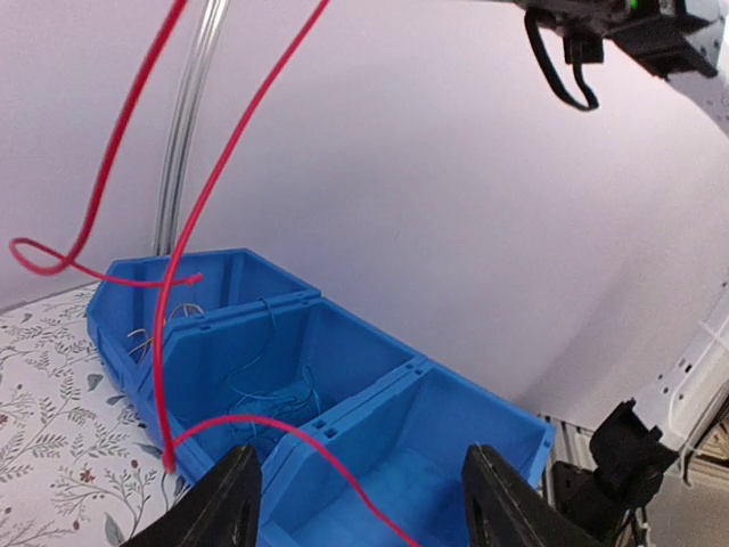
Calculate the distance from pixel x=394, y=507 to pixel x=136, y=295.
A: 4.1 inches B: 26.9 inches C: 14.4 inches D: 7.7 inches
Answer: C: 14.4 inches
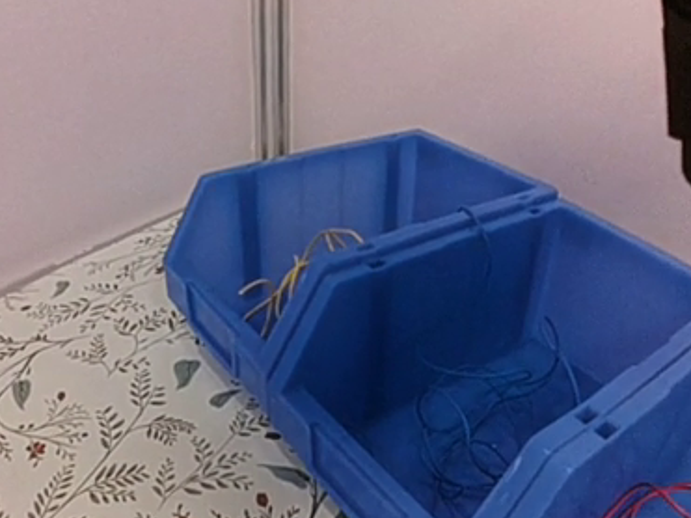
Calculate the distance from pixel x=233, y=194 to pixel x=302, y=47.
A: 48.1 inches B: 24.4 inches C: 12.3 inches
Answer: C: 12.3 inches
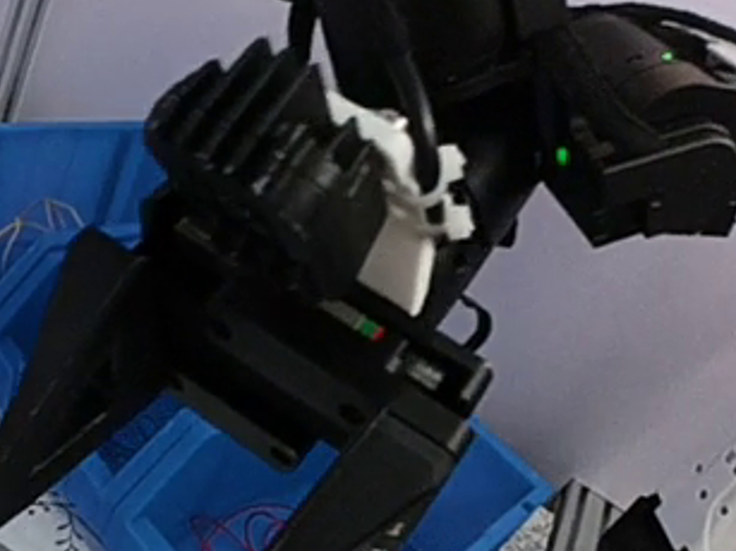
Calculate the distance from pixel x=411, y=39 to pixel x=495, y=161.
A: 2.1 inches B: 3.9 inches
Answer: A: 2.1 inches
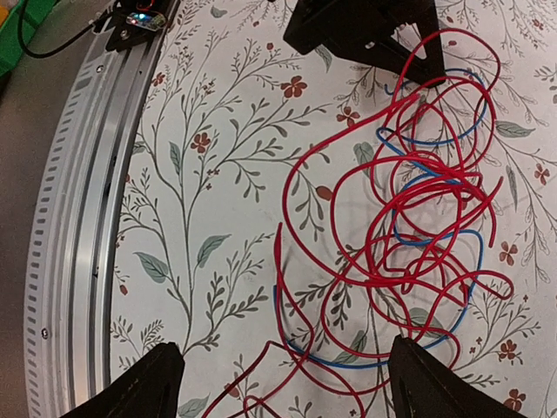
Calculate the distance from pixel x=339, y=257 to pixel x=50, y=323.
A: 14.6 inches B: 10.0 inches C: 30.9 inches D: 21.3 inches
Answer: B: 10.0 inches
